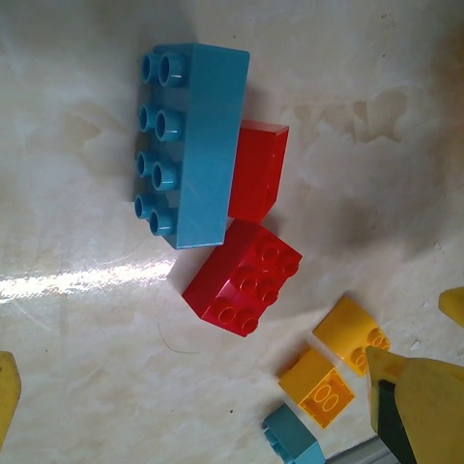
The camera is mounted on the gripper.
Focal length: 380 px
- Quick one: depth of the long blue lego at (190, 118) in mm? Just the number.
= 112
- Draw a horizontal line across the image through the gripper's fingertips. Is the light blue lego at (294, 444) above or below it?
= below
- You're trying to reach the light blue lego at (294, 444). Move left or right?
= right
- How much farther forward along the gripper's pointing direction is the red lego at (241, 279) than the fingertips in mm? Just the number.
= 68
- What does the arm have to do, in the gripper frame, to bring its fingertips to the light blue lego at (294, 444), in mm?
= right by 54, down by 148, forward by 85
